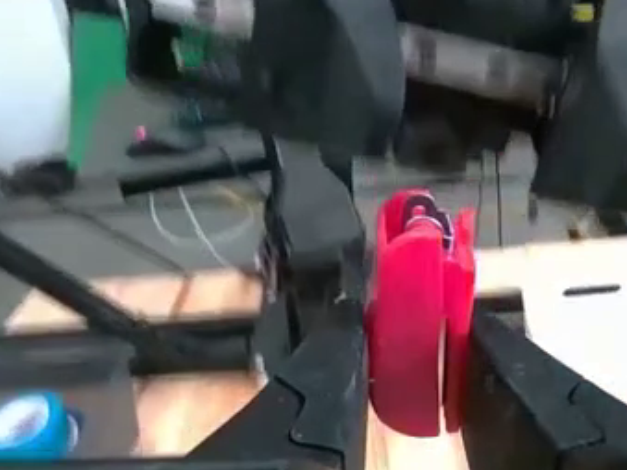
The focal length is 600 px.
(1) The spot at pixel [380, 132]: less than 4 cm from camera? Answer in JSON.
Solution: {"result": false}
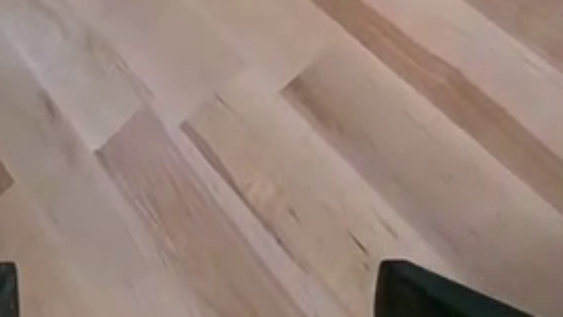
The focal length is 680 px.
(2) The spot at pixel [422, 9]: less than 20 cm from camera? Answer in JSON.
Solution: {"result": false}
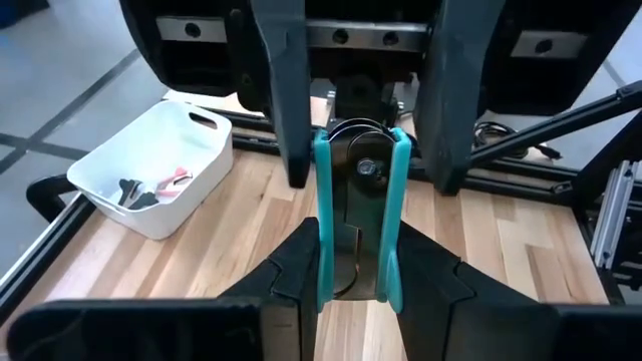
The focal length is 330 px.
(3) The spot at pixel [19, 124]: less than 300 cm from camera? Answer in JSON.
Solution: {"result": true}
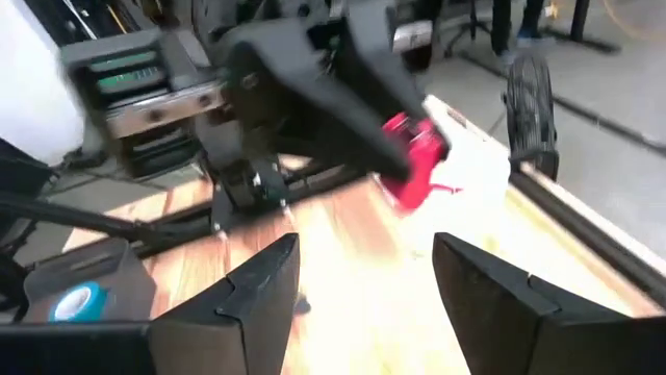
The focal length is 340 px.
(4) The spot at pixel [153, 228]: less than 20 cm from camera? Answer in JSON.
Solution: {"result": false}
